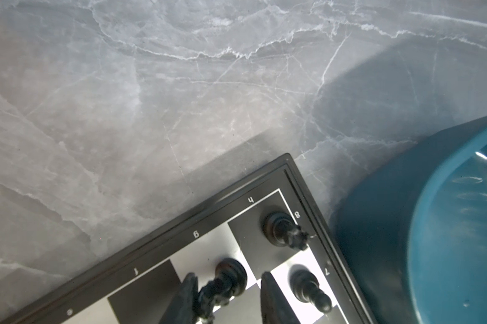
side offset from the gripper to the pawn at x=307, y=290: right 4.1 cm
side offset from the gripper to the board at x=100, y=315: left 6.5 cm
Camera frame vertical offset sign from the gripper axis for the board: down
